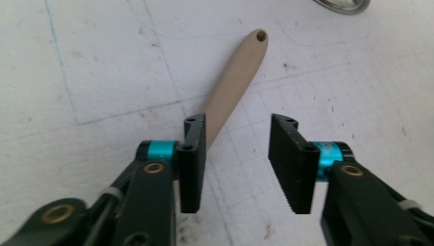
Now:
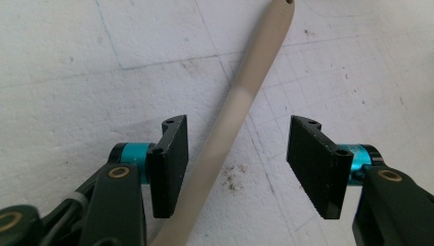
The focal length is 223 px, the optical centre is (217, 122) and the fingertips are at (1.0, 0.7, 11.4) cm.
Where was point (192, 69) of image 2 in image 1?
[151, 118]
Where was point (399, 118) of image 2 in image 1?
[400, 151]
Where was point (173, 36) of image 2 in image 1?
[134, 86]
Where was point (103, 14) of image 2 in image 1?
[66, 73]
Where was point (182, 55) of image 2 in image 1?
[142, 105]
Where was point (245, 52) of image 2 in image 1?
[210, 93]
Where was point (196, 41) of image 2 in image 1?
[157, 89]
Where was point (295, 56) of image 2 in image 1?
[270, 93]
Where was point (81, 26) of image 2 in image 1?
[43, 86]
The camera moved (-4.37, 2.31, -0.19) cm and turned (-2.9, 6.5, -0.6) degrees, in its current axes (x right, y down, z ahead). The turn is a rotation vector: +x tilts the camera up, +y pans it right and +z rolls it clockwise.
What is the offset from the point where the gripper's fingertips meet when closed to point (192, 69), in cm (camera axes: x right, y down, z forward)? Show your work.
Match in image 1: (151, 118)
Lens distortion: small
Corrected for the turn = (151, 118) rotated by (2.9, -6.5, 0.6) degrees = (122, 105)
Shift in x = 122 - 192 = -70 px
Pixels from centre = 122 - 217 = -95 px
Depth = (focal length × move right - pixels from centre × move ahead) / shift = (223 × (-4.37) - (-95) × (-0.19)) / (-70) = (-974.51 - 18.05) / (-70) = -992.56 / (-70) = 14.2 cm
Right of the camera = (x - centre x) × depth / focal length = (192 - 217) × 14.2 / 223 = -1.6 cm
Down from the camera = (y - centre y) × depth / focal length = (69 - 122) × 14.2 / 223 = -3.4 cm
Offset = (right, down, depth) - fingertips = (-1.6, -3.4, 14.2) - (1.0, 0.7, 11.4) = (-2.6, -4.1, 2.8) cm
Between the fingers? no
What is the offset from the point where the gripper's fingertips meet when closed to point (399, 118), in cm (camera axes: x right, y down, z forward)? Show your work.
Match in image 1: (400, 151)
Lens distortion: small
Corrected for the turn = (400, 151) rotated by (2.9, -6.5, 0.6) degrees = (360, 139)
Shift in x = 360 - 399 = -39 px
Pixels from centre = 360 - 217 = 143 px
Depth = (focal length × move right - pixels from centre × move ahead) / shift = (223 × (-4.37) - 143 × (-0.19)) / (-39) = (-974.51 - (-27.17)) / (-39) = -947.34 / (-39) = 24.3 cm
Right of the camera ≈ 20.1 cm
Down from the camera ≈ -0.5 cm
Offset = (right, down, depth) - fingertips = (20.1, -0.5, 24.3) - (1.0, 0.7, 11.4) = (19.1, -1.2, 12.9) cm
Between the fingers? no
